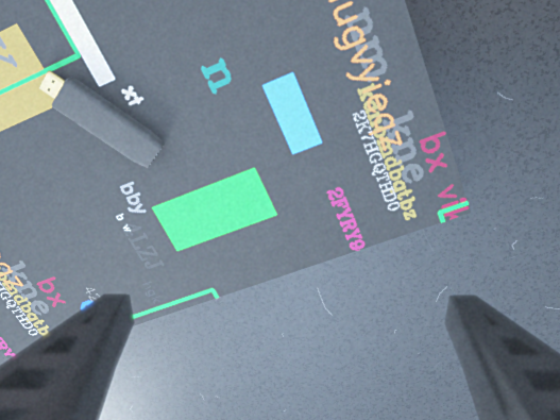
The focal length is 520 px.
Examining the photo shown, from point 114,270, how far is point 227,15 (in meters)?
0.12

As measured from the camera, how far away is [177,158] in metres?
0.20

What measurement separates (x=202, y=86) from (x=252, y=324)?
0.12 meters

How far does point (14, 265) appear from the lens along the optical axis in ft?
0.75

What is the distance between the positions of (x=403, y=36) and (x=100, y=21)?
10.6 centimetres

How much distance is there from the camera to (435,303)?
9.34 inches

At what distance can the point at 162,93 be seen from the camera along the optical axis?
0.19 meters

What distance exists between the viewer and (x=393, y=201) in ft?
0.67

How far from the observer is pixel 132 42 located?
0.18 m

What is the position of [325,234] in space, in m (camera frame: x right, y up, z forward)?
(0.019, -0.010, 0.212)

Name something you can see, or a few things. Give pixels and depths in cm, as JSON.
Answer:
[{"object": "book", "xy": [234, 103], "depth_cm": 19.0}, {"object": "plug", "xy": [102, 118], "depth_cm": 18.9}]

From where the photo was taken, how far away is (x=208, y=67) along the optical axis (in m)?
0.18

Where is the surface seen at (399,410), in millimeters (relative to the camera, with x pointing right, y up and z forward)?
(61, -103, 267)

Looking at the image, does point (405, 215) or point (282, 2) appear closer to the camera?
point (282, 2)

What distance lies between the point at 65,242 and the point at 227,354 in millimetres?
95

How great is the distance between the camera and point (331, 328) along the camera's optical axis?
9.71 inches
